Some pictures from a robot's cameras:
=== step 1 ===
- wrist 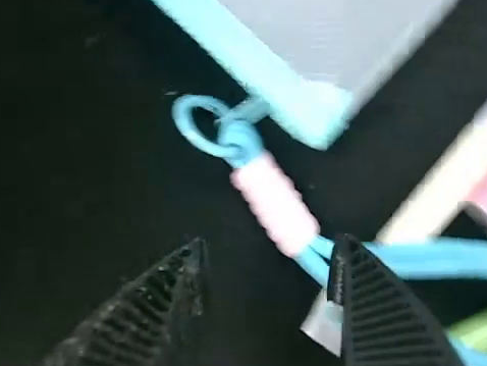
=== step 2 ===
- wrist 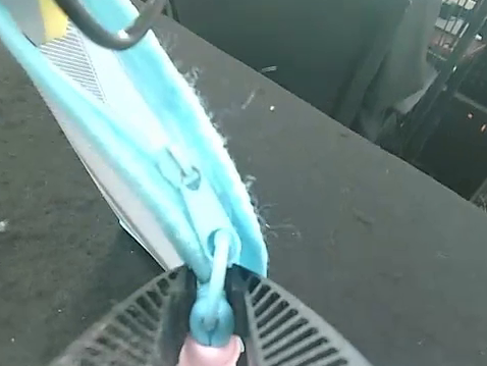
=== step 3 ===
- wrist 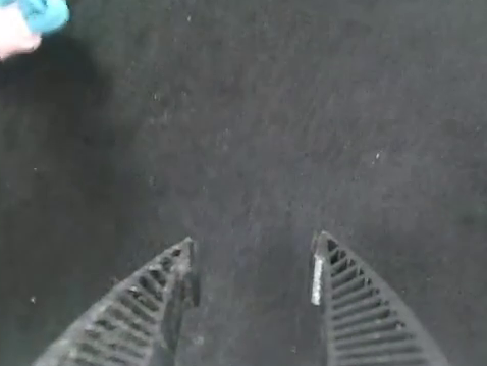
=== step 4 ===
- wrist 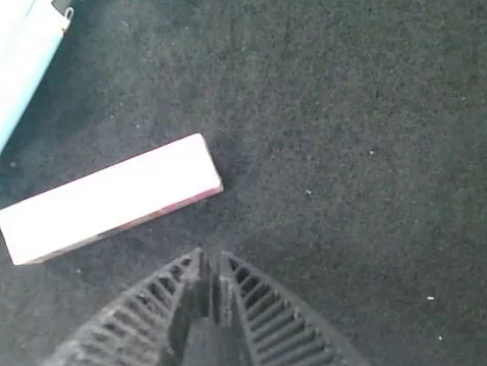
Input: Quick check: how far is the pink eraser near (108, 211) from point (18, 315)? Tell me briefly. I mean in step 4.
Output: roughly 2.2 in
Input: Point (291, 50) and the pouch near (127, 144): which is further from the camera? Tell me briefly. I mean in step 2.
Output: That's point (291, 50).
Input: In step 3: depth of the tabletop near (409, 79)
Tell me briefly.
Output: Looks like 7.4 in.
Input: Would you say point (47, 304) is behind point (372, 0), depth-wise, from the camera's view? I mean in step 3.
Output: no
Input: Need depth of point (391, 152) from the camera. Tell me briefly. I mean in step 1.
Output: Its depth is about 6.2 in.
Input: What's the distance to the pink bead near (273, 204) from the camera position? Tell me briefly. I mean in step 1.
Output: Close to 6.1 in.
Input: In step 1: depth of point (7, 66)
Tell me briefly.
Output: Its depth is about 5.8 in.
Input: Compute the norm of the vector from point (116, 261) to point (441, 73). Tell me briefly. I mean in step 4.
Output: It's about 5.4 in.
